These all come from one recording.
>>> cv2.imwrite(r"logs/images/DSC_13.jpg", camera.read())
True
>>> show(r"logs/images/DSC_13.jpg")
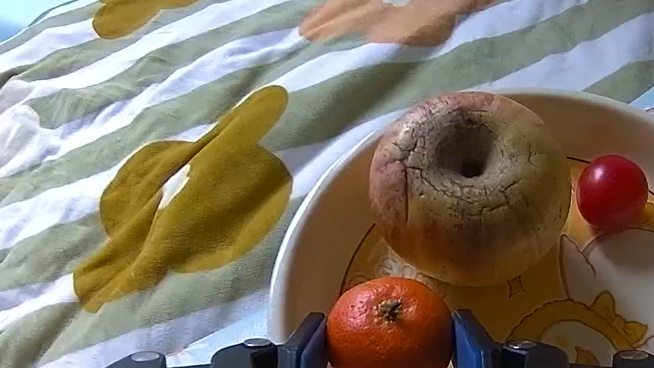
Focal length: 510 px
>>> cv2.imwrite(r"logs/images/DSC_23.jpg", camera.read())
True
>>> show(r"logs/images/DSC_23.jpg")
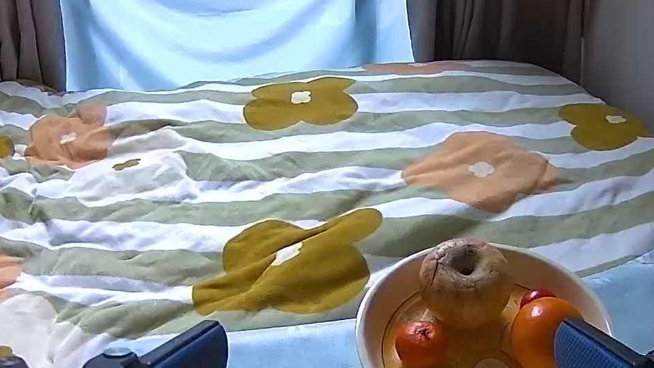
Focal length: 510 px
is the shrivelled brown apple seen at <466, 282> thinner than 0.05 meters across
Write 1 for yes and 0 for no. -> 0
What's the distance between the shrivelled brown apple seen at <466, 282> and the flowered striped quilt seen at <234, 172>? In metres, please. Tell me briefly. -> approx 0.682 meters
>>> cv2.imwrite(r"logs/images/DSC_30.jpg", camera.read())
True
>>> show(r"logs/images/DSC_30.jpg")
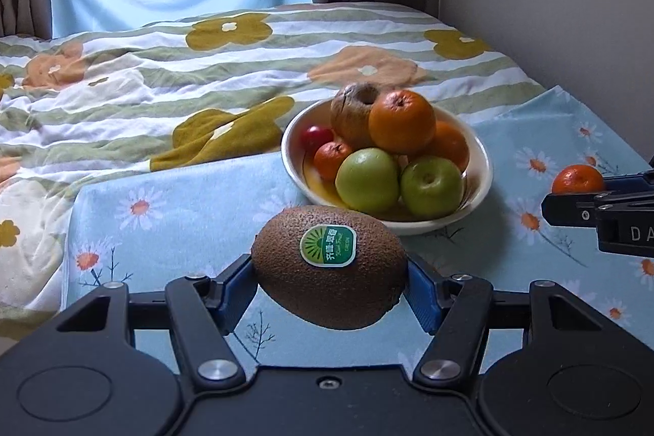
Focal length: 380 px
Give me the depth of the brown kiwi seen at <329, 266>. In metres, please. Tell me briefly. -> It's 0.124 meters away.
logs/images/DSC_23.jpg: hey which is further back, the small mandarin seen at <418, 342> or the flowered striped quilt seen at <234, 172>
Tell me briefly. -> I think the flowered striped quilt.
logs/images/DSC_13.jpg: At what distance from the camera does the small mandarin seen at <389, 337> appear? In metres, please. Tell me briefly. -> That's 0.131 meters.
